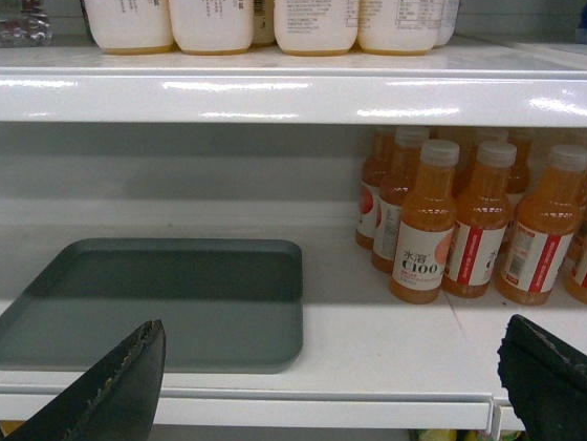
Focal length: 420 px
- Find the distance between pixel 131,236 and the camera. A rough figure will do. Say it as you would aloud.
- six hundred seventy-one millimetres
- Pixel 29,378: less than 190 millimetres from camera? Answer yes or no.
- no
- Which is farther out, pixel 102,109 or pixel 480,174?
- pixel 480,174
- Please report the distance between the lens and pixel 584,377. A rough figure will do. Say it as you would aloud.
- seventy-eight millimetres
